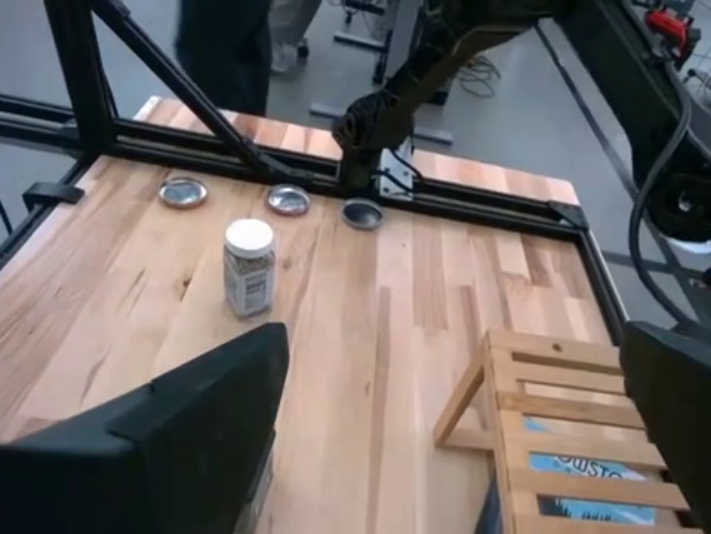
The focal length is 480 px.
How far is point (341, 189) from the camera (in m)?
0.718
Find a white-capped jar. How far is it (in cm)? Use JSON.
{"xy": [251, 236], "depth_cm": 47.5}
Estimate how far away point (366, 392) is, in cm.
50.3
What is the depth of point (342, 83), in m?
2.635
